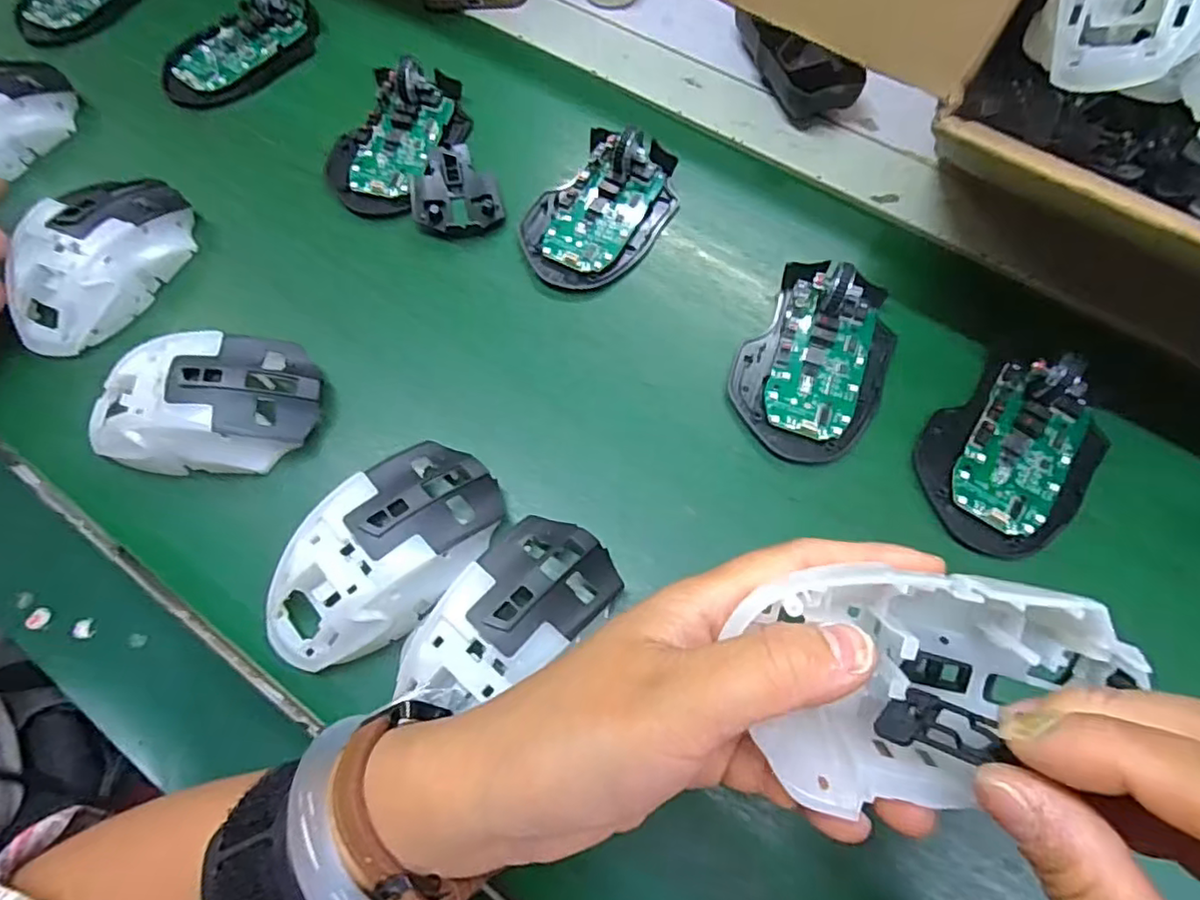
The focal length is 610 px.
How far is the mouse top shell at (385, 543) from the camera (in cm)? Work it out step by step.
Edges: (471, 454), (284, 661)
Actual size ~ 12.3 cm
Apparent size = sqrt((471 - 284)**2 + (661 - 454)**2) = 279 px
Depth = focal length * actual size / apparent size = 610 * 12.3 / 279 = 26.9 cm
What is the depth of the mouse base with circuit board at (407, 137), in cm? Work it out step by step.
Edges: (439, 69), (357, 215)
Actual size ~ 10.3 cm
Apparent size = sqrt((439 - 357)**2 + (215 - 69)**2) = 167 px
Depth = focal length * actual size / apparent size = 610 * 10.3 / 167 = 37.6 cm
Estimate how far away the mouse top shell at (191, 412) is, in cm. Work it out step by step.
Edges: (93, 404), (324, 404)
Actual size ~ 11.3 cm
Apparent size = 324 - 93 = 231 px
Depth = focal length * actual size / apparent size = 610 * 11.3 / 231 = 29.8 cm
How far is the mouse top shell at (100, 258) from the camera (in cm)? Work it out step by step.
Edges: (3, 266), (186, 265)
Actual size ~ 9.8 cm
Apparent size = sqrt((186 - 3)**2 + (266 - 265)**2) = 183 px
Depth = focal length * actual size / apparent size = 610 * 9.8 / 183 = 32.7 cm
